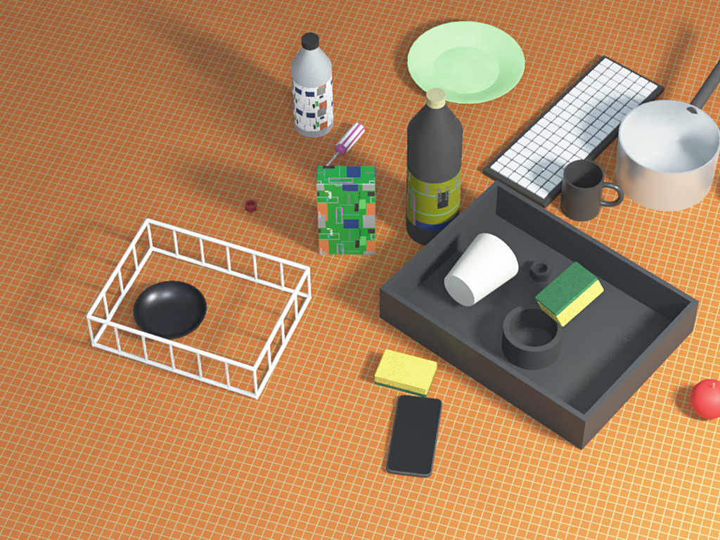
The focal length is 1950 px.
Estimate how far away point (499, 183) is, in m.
3.213
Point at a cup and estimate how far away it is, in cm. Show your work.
Pixel: (481, 270)
Opposite edges: (453, 298), (506, 245)
Size in pixels = √((506 - 453)² + (298 - 245)²) = 75 px
Real size ≈ 11.9 cm
Depth = focal length · real size / size in pixels = 1950 · 11.9 / 75 = 309.4 cm
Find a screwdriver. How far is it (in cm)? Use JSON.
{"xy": [348, 140], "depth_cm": 335.4}
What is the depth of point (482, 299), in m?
3.149
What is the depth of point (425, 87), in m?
3.433
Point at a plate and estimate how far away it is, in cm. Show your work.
Pixel: (466, 61)
Opposite edges: (408, 62), (524, 62)
Size in pixels = 524 - 408 = 116 px
Real size ≈ 20.6 cm
Depth = focal length · real size / size in pixels = 1950 · 20.6 / 116 = 346.3 cm
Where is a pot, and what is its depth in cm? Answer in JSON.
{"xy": [669, 151], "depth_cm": 335.2}
